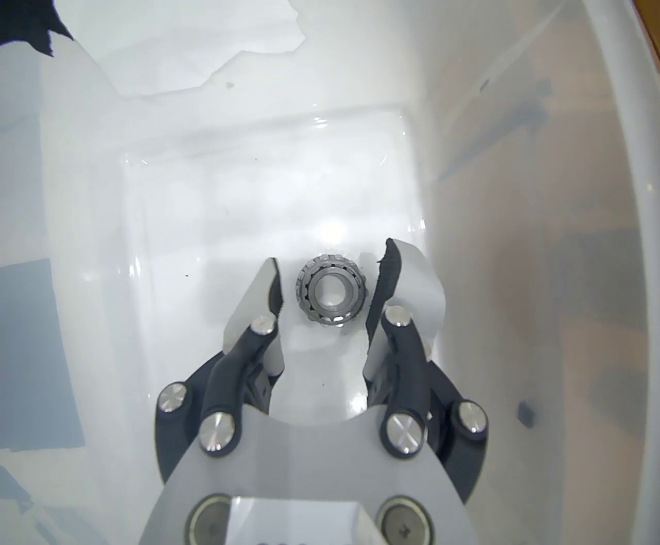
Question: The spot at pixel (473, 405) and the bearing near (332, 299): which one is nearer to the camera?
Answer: spot at pixel (473, 405)

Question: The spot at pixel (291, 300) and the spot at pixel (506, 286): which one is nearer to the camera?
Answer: spot at pixel (506, 286)

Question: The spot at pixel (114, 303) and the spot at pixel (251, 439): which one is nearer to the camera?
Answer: spot at pixel (251, 439)

